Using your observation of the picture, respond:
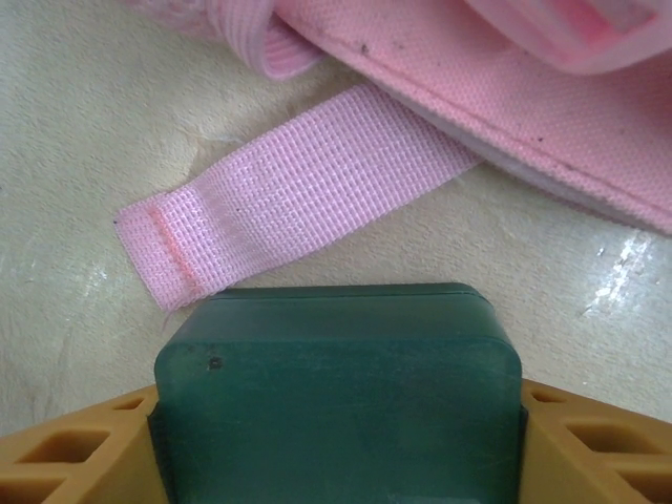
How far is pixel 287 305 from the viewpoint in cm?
8.6

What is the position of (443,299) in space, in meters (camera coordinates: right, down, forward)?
(0.023, 0.010, 0.084)

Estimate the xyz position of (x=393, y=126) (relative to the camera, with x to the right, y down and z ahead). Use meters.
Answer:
(0.012, -0.024, 0.080)

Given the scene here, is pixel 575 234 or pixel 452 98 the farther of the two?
pixel 575 234

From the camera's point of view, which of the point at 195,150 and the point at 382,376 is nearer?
the point at 382,376

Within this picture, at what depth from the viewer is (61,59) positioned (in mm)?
90

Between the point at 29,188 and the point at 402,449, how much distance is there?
102 millimetres

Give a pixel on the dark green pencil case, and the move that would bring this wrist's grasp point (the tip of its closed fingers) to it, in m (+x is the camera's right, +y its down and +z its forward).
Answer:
(336,399), offset (-0.001, -0.009, -0.021)

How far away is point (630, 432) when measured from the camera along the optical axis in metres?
0.068

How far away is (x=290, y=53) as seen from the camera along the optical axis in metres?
0.075

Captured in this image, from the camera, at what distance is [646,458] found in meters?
0.059

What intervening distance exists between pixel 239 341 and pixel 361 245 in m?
0.036

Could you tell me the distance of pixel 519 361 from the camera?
69mm

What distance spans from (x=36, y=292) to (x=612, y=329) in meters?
0.140

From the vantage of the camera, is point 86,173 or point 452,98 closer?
point 452,98

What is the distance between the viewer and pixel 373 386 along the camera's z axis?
0.233 ft

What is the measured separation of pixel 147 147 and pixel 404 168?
5.8 centimetres

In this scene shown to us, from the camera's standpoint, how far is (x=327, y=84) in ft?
0.282
